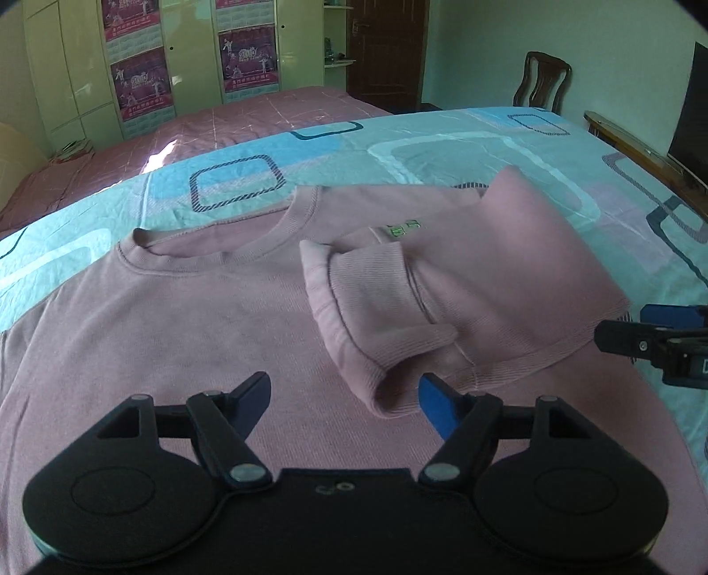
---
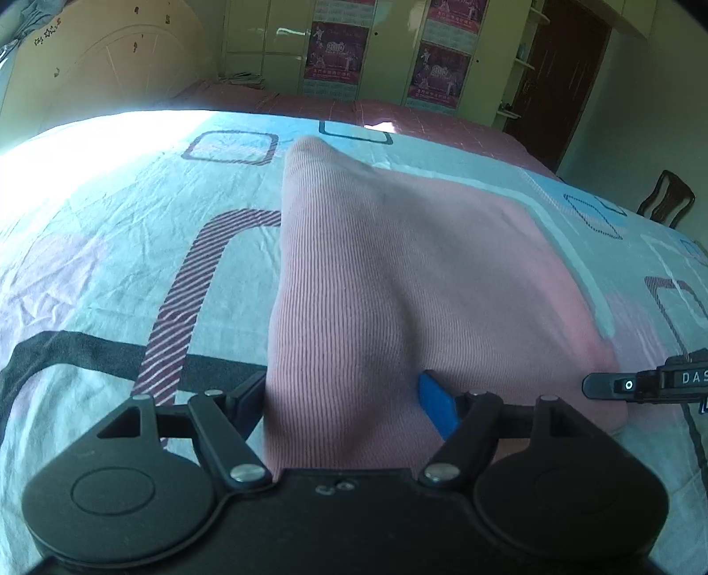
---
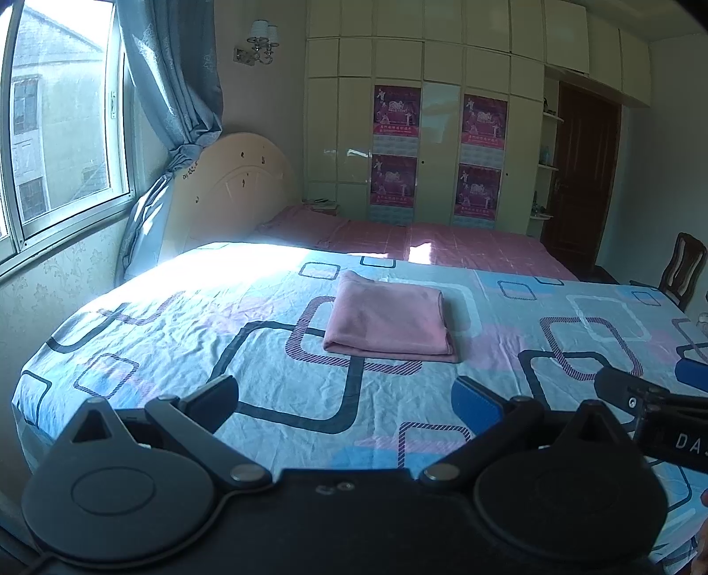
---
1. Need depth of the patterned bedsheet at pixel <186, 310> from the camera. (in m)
I'd say 0.672 m.
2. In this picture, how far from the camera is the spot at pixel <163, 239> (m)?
The depth is 1.116 m.
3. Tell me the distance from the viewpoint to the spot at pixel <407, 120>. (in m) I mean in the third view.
Roughly 2.426 m.
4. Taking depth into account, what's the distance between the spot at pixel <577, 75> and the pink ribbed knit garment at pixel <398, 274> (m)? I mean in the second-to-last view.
Approximately 3.618 m.
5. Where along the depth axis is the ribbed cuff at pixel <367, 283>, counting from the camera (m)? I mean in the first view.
Around 0.221 m.
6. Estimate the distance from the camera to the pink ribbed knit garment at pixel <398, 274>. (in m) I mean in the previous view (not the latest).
The camera is 0.164 m from the pink ribbed knit garment at pixel <398, 274>.
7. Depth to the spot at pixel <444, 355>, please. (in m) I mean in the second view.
Approximately 0.147 m.
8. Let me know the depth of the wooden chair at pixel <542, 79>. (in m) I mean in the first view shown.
Maybe 1.557 m.
